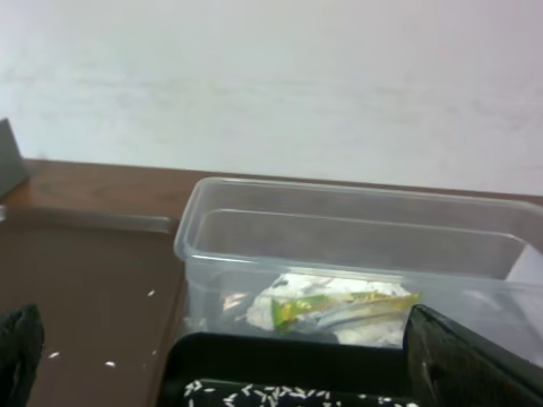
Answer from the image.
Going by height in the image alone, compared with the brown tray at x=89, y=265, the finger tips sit lower.
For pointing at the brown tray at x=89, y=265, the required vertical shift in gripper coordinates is down.
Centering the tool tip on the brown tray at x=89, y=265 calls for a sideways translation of 14.1 centimeters to the left.
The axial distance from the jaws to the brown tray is 26.0 centimeters.
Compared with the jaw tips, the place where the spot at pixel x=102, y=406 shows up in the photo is lower.
